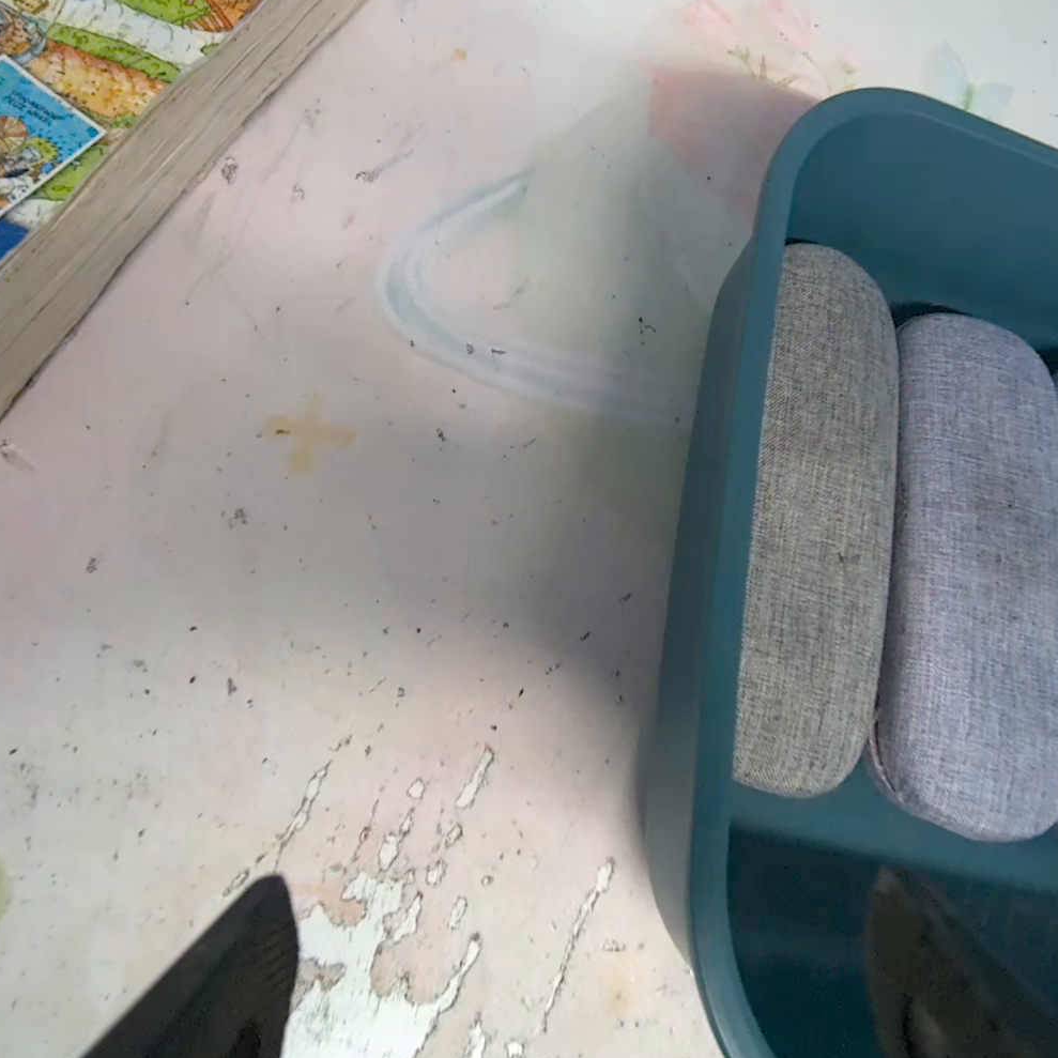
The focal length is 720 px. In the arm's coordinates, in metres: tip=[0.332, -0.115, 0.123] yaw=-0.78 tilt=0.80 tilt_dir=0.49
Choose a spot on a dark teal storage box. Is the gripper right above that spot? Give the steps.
Dark teal storage box: at (993, 229)
Spot straight below the gripper: (467, 775)
Offset right in the image: about 0.159 m
Offset up in the image: about 0.158 m
Image right, in the arm's axes = (cos(yaw), sin(yaw)) = (cos(-0.78), sin(-0.78)) = (0.711, -0.703)
Image up, in the arm's axes = (-sin(yaw), cos(yaw)) = (0.703, 0.711)
Move = offset right * image right + offset up * image up = 0.159 * (0.711, -0.703) + 0.158 * (0.703, 0.711) = (0.224, 0.001) m
New position = tip + move = (0.332, -0.115) + (0.224, 0.001) = (0.556, -0.114) m
Distance to move = sqrt(0.224^2 + 0.001^2) = 0.224 m
Lined up (within 0.02 m)? 0.224 >= 0.02, so no
